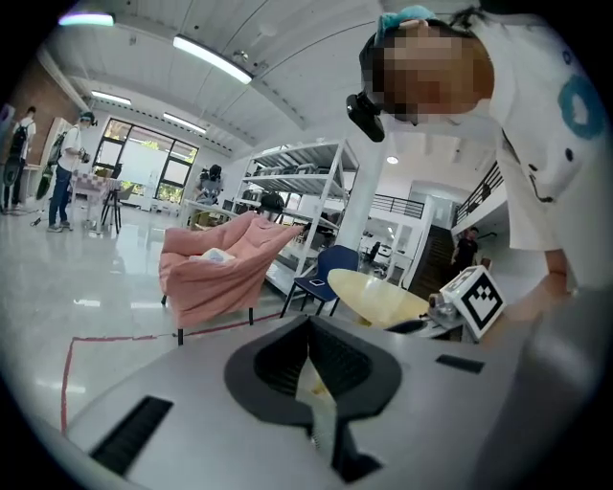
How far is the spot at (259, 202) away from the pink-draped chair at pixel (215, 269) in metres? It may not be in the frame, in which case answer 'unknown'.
About 1.70 m

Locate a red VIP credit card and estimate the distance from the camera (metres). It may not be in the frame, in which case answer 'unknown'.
unknown

